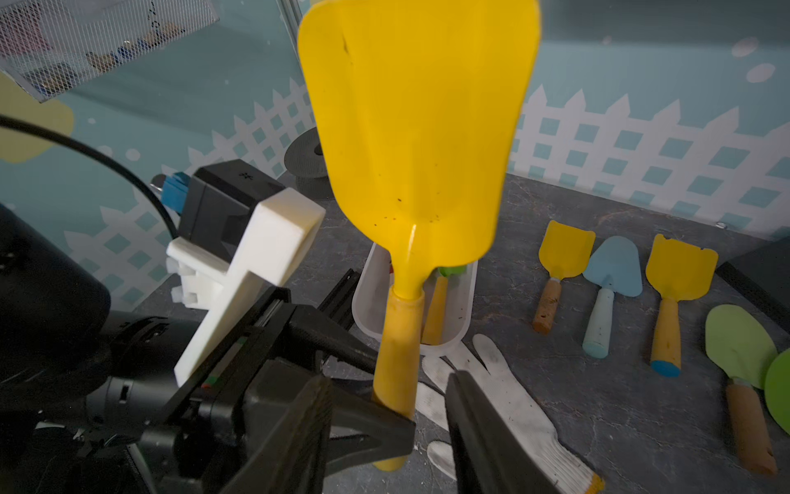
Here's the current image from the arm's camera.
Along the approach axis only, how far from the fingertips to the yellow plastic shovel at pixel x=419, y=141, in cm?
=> 3.6
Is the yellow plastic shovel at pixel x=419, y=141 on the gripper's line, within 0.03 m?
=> no
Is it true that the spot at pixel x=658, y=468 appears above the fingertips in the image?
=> no
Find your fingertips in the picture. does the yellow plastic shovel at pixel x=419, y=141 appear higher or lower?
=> higher
